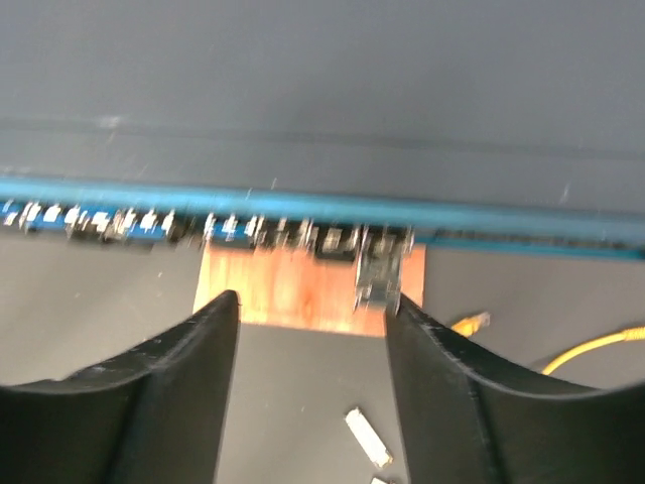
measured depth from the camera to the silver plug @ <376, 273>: 117 mm
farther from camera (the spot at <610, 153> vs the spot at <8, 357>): the spot at <8, 357>
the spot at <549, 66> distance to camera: 102 mm
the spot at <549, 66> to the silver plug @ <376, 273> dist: 72 mm
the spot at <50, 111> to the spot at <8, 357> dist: 421 mm
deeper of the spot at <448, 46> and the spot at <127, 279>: the spot at <127, 279>
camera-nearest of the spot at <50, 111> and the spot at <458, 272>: the spot at <50, 111>
